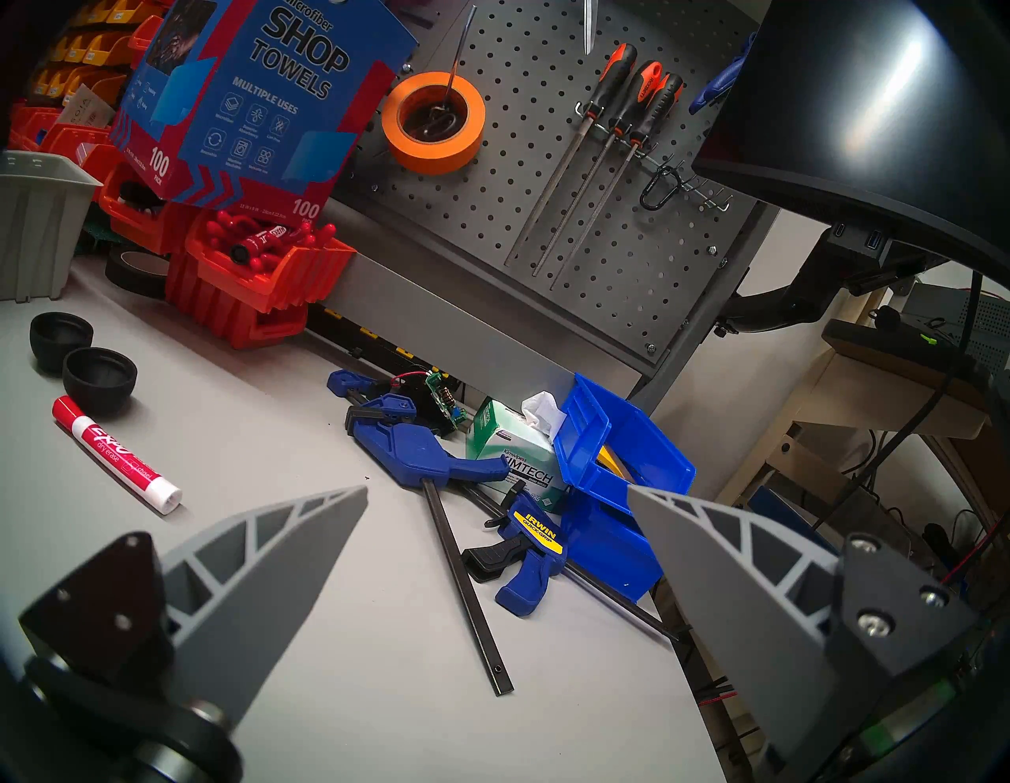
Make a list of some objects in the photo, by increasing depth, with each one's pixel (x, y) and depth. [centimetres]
- blue shop towels box: [258, 107], 27.2 cm
- red dry erase marker: [241, 253], 30.9 cm
- red plastic bin: [163, 233], 31.5 cm
- blue shop towels box: [605, 538], 36.2 cm
- blue plastic bin: [608, 543], 36.2 cm
- blue plastic bin: [597, 417], 36.6 cm
- red plastic bin: [303, 275], 37.2 cm
- orange tape roll: [414, 94], 39.7 cm
- red plastic bin: [230, 319], 40.7 cm
- green white tissue box: [496, 429], 43.4 cm

